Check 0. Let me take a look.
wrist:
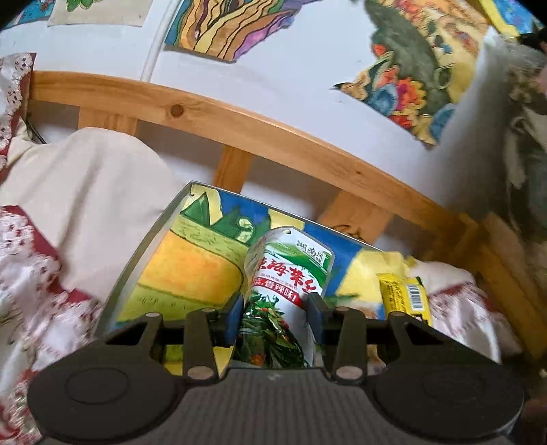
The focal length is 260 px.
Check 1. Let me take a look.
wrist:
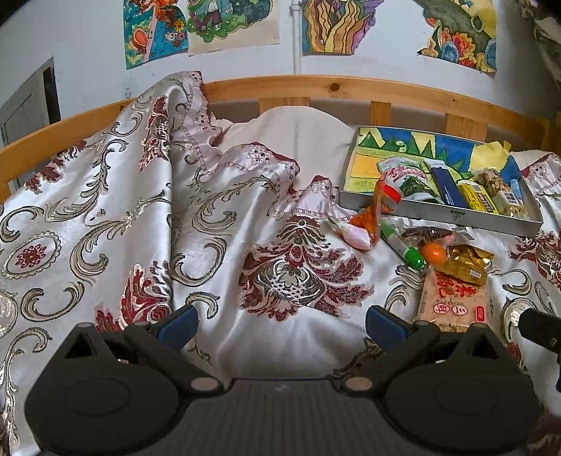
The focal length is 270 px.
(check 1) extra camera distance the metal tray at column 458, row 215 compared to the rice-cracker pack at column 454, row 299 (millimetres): 114
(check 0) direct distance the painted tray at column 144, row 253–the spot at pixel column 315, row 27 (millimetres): 406
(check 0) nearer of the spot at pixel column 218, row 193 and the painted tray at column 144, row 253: painted tray at column 144, row 253
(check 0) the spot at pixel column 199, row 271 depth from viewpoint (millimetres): 291
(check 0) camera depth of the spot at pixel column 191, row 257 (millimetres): 299
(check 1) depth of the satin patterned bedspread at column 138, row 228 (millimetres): 239
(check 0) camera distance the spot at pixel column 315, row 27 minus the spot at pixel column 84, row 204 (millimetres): 50
